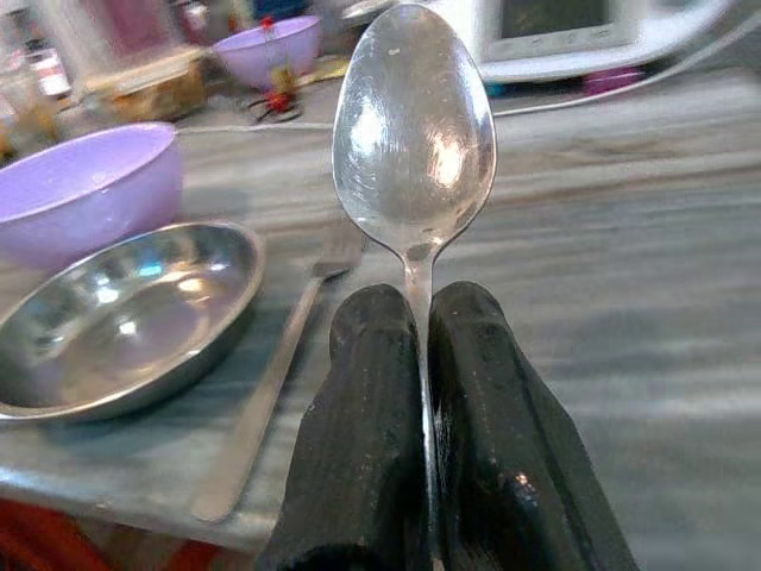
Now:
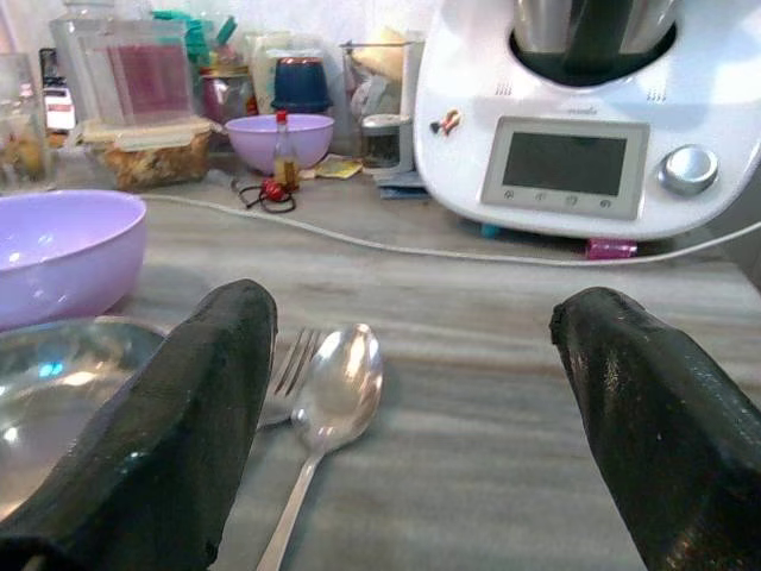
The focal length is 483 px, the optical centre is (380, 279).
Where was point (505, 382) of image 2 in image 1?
[526, 209]
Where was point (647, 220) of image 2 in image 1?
[645, 41]
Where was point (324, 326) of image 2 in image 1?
hidden
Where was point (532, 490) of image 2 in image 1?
[558, 278]
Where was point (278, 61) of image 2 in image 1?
out of view
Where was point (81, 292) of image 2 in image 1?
[144, 210]
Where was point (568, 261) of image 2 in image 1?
[573, 100]
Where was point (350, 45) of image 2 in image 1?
out of view
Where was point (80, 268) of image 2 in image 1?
[138, 188]
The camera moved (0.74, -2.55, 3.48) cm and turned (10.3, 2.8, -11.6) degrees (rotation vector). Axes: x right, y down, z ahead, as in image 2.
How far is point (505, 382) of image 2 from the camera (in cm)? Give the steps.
In image 1: (526, 209)
Lens distortion: small
Without the rotation = (526, 209) rotated by (-10.3, -2.8, 11.6) degrees = (502, 324)
Parallax in y = 324 − 382 = -58 px
Pixels from centre = 324 − 279 = 45 px
Depth = (focal length × move down − pixels from centre × move ahead) / parallax = (483 × (-2.55) − 45 × 3.48) / (-58) = (-1231.65 − 156.6) / (-58) = -1388.25 / (-58) = 23.9 cm
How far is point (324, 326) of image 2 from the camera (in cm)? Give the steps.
In image 1: hidden, so can't triangulate
Estimated depth ≈ 28.4 cm
